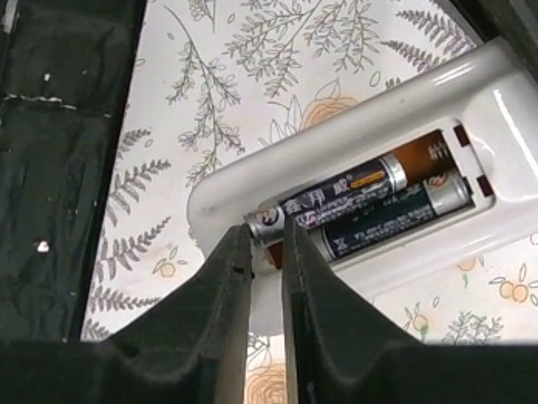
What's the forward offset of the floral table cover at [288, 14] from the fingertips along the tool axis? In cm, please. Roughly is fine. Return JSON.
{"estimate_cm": 19}
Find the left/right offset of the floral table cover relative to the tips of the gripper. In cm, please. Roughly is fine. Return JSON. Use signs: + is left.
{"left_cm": -1}
